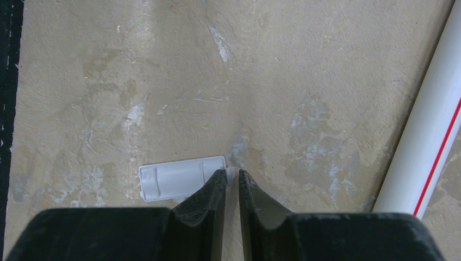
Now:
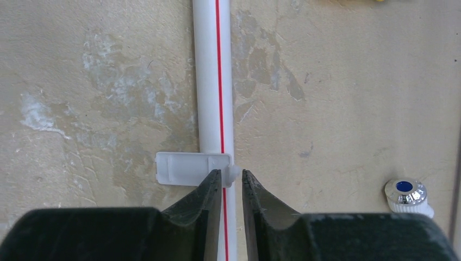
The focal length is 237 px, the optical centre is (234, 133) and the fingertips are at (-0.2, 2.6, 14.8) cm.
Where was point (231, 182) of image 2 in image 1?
out of view
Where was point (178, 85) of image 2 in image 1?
[363, 168]
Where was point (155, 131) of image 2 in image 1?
[323, 204]
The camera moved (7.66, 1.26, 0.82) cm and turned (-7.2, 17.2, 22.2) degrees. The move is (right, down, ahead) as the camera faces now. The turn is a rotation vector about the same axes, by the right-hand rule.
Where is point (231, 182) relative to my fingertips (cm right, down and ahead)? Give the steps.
Same point in image 1: out of view, so can't triangulate
Depth ≈ 16.8 cm
Right of the camera = (x - centre x) × depth / focal length = (231 - 234) × 16.8 / 237 = -0.2 cm
Down from the camera = (y - centre y) × depth / focal length = (182 - 133) × 16.8 / 237 = 3.5 cm
Offset = (right, down, depth) - fingertips = (-0.2, 3.5, 16.8) - (-0.2, 2.6, 14.8) = (0.0, 0.9, 2.0) cm
If I closed now, would that point be between the fingertips? no
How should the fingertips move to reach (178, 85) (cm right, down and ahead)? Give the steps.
Same point in image 1: (363, 168)
Lens distortion: small
With the camera's turn undone = (363, 168) rotated by (7.2, -17.2, -22.2) degrees = (281, 103)
Parallax in x = 281 - 178 = 103 px
Pixels from centre = 281 - 234 = 47 px
Depth = (focal length × move right - pixels from centre × move ahead) / parallax = (237 × 7.66 - 47 × 0.82) / 103 = (1815.42 - 38.54) / 103 = 1776.88 / 103 = 17.3 cm
Right of the camera = (x - centre x) × depth / focal length = (178 - 234) × 17.3 / 237 = -4.1 cm
Down from the camera = (y - centre y) × depth / focal length = (85 - 133) × 17.3 / 237 = -3.5 cm
Offset = (right, down, depth) - fingertips = (-4.1, -3.5, 17.3) - (-0.2, 2.6, 14.8) = (-3.9, -6.1, 2.5) cm
If I closed now, would that point be between the fingertips? no
